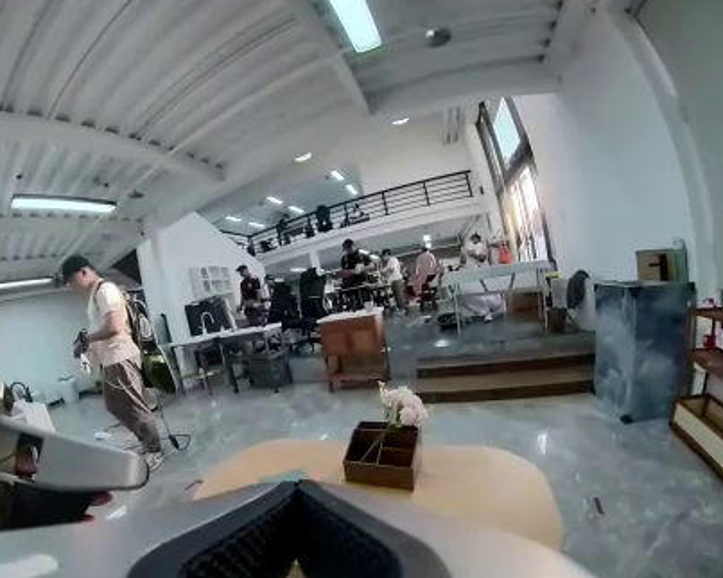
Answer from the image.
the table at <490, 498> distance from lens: 1.7 ft
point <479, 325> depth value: 11.5 ft
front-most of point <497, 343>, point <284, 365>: Point <497, 343>
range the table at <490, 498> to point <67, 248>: 20.1 ft
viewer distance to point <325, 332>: 8.7 ft
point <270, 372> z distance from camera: 9.8 ft
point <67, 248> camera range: 10.2 ft
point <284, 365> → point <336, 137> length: 8.8 ft
